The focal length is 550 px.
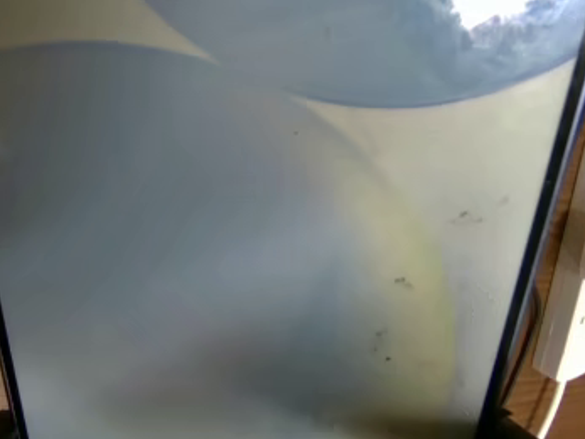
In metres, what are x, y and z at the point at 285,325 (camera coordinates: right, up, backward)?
(-0.001, -0.016, -0.081)

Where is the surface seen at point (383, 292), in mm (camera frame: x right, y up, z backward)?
(13, -11, -81)

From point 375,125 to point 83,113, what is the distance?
38 mm

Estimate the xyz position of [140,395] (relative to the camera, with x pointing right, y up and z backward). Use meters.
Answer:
(-0.024, -0.027, -0.082)

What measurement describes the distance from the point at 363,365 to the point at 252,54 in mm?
48

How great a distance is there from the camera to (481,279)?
8.2cm

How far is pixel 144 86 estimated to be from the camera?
69 millimetres

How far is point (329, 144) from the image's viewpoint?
0.240 ft

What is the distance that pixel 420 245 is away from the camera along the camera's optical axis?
0.259 feet

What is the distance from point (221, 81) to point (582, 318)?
47.4 cm

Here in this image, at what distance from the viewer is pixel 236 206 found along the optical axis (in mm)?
75

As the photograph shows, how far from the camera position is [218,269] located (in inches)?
3.04

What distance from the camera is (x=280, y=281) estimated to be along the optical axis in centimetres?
7.9

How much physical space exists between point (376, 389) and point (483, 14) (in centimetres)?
5.4

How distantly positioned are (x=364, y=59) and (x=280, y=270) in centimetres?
3.0

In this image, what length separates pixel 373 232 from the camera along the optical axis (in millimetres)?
78

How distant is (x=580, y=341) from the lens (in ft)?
1.560
